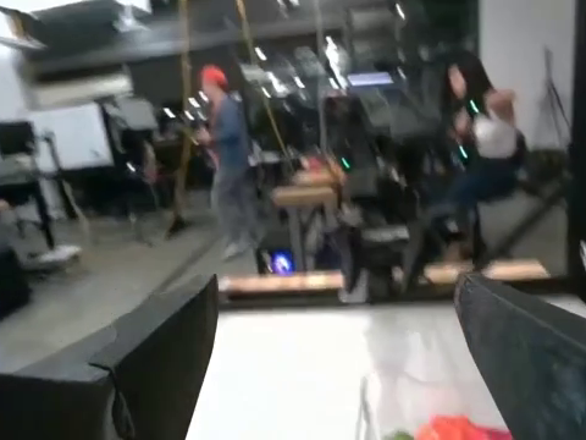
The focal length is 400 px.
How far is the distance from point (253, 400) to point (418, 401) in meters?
0.235

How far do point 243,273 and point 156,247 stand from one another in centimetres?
138.6

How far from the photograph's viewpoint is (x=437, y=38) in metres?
4.323

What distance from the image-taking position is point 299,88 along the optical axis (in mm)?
4375

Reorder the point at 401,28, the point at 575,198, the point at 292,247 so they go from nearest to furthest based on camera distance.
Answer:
the point at 575,198, the point at 292,247, the point at 401,28

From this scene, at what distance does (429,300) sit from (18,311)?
323.8 centimetres

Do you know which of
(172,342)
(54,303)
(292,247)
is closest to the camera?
(172,342)

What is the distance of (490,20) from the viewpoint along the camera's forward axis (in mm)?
4302

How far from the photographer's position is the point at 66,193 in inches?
181.35

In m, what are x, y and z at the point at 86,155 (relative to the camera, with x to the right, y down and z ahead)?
(-2.369, -0.733, 4.556)

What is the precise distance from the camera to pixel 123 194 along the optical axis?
4.583 metres

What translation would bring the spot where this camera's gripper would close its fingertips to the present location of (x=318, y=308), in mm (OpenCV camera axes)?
(40, 163, 705)

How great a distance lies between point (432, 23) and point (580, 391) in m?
4.984

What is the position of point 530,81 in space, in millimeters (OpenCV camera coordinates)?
(2677, -1561, 4381)

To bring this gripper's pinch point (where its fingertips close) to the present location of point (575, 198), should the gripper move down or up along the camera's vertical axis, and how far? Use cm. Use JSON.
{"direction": "up", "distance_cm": 5.8}

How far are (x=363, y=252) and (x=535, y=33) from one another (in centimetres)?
501.0

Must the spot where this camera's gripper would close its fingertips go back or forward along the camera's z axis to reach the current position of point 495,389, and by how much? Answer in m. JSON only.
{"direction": "back", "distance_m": 0.022}

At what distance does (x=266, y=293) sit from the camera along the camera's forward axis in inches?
34.75

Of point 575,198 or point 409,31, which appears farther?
point 409,31

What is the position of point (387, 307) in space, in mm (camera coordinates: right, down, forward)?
(189, 174, 783)

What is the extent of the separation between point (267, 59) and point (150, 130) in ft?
5.087

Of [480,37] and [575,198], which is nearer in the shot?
[575,198]

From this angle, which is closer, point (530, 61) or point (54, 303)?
point (54, 303)

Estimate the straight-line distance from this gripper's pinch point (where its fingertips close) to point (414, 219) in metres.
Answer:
0.369

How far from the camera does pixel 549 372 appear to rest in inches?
2.75

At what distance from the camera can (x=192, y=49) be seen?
14.305ft

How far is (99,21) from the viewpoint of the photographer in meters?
4.367
